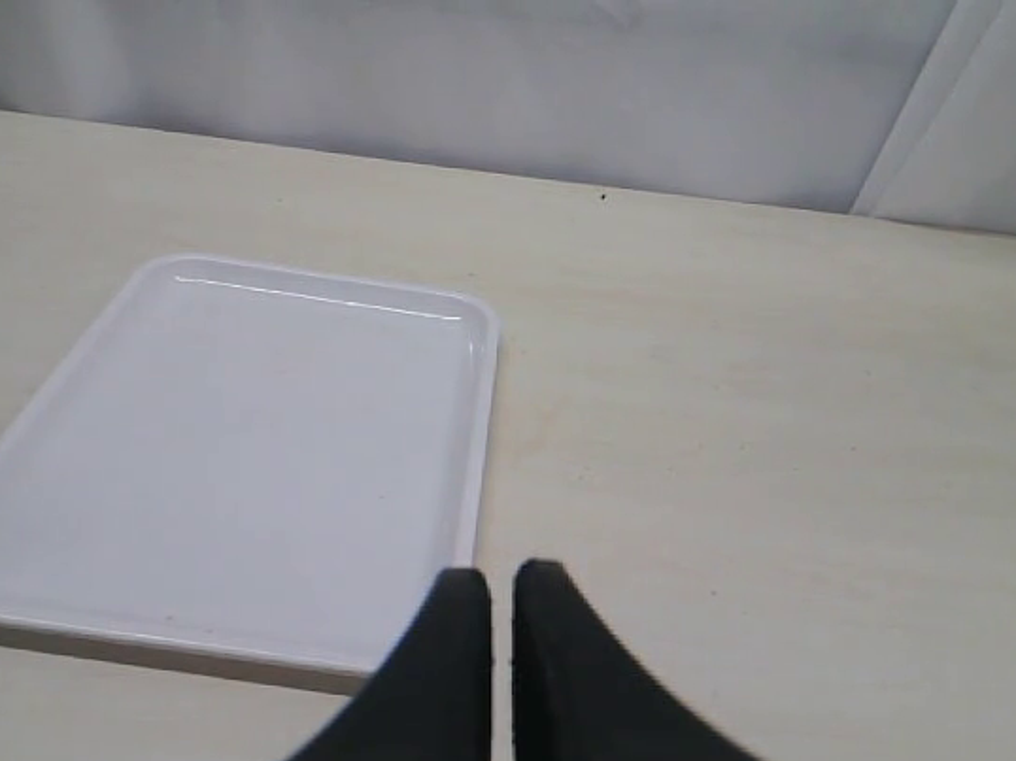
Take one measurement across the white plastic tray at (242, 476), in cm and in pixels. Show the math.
Actual span: about 19.9 cm
Edges: (10, 427), (479, 495)
Span in pixels = sqrt((479 - 10)^2 + (495 - 427)^2) = 474 px
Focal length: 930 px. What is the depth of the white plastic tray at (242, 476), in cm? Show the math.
Depth = focal length * actual span / span in pixels = 930 * 19.9 / 474 = 39.0 cm
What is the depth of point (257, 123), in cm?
69.8
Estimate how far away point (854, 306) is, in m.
0.584
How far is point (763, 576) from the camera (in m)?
0.387
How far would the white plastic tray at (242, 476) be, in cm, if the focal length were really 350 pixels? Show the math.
Depth = focal length * actual span / span in pixels = 350 * 19.9 / 474 = 14.7 cm
